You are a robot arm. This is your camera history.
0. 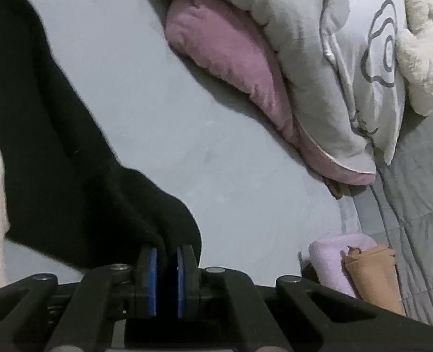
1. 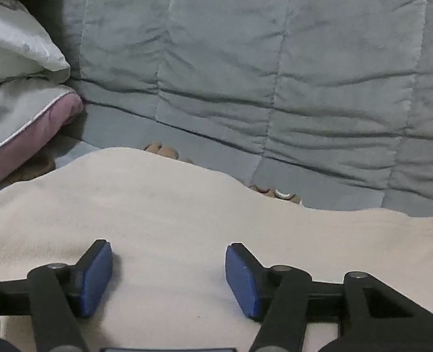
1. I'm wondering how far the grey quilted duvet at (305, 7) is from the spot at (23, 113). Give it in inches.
approx. 13.1 in
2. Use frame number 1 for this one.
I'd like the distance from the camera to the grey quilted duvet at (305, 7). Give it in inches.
approx. 12.4 in
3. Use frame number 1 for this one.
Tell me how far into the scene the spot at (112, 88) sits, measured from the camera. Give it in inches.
approx. 17.0 in
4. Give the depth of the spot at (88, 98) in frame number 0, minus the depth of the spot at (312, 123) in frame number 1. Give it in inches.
-3.0 in
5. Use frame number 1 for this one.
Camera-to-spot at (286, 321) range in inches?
approx. 2.9 in
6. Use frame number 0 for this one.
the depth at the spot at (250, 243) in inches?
approx. 14.2 in
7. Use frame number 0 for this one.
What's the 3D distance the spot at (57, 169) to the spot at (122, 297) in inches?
approx. 5.7 in
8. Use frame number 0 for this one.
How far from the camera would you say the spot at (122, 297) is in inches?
approx. 3.7 in
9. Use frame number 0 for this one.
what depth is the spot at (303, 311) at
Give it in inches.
approx. 3.1 in
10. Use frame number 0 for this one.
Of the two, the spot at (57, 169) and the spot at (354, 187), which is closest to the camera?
the spot at (57, 169)
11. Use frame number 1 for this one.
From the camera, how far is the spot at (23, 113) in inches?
approx. 14.1 in
